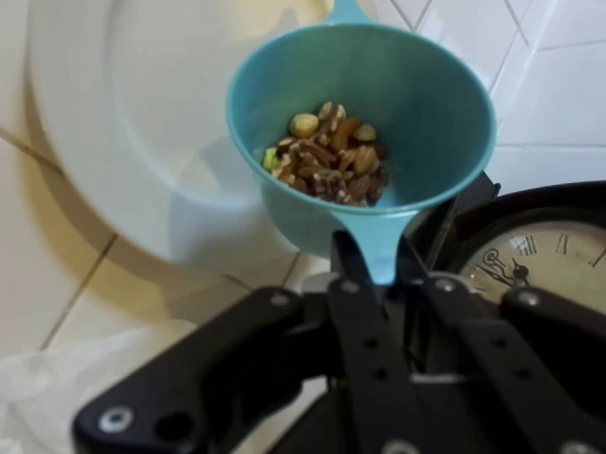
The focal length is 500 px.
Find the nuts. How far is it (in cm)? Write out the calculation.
Pixel: (337, 162)
Edges: (289, 128), (382, 192)
Apparent span = sqrt((382 - 289)^2 + (192 - 128)^2) = 113 px
Real span: about 5.1 cm
Depth = focal length * real span / apparent span = 500 * 5.1 / 113 = 22.6 cm
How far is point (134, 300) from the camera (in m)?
0.266
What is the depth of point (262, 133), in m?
0.214
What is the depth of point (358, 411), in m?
0.077
